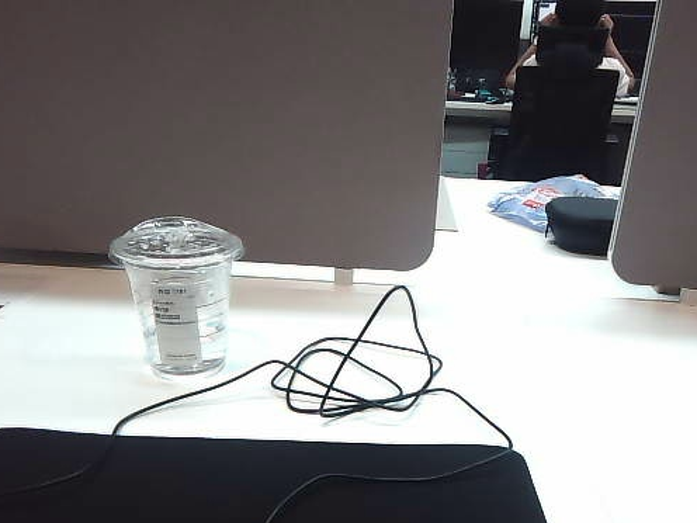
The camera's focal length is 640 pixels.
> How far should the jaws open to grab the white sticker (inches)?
1.2
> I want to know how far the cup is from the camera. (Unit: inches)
18.3
